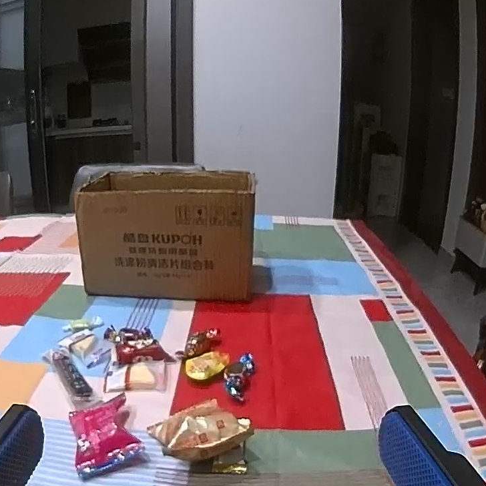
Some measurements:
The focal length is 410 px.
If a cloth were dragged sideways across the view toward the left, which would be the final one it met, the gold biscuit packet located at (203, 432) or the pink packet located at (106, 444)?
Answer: the pink packet
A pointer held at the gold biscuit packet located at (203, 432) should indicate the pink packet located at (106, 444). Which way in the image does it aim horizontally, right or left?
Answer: left
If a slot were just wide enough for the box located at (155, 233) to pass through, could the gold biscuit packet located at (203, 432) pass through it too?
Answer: yes
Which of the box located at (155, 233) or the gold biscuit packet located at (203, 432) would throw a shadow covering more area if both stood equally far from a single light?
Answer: the box
